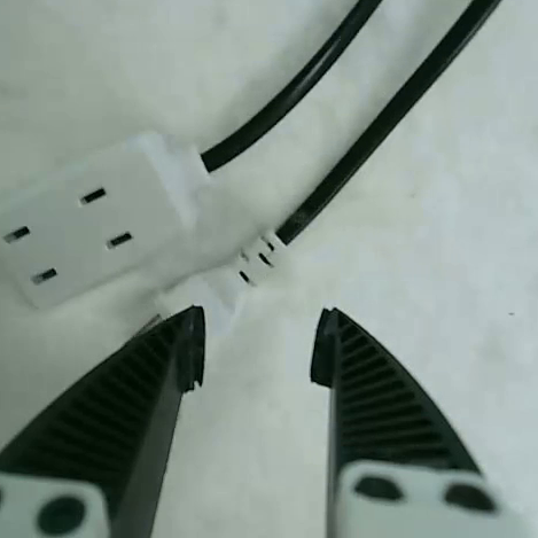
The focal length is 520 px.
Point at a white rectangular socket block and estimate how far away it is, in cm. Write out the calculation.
Position in the image: (86, 225)
Edge pixels: (4, 264), (203, 166)
Apparent size = sqrt((203 - 4)^2 + (264 - 166)^2) = 222 px
True size: about 6.6 cm
Depth = focal length * true size / apparent size = 520 * 6.6 / 222 = 15.5 cm
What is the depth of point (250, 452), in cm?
17.2
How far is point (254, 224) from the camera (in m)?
0.145
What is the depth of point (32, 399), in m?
0.169
